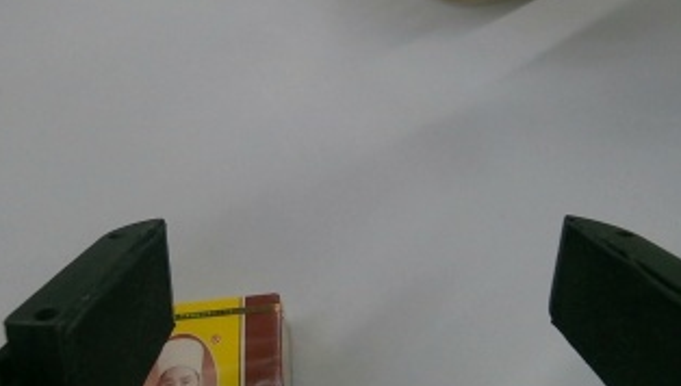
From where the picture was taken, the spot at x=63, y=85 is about 249 mm away.
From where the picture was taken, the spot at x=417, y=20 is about 271 mm away.
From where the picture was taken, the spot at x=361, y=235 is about 182 mm away.
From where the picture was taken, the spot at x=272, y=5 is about 288 mm away.
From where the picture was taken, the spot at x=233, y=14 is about 285 mm away.
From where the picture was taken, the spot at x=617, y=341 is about 79 mm away.
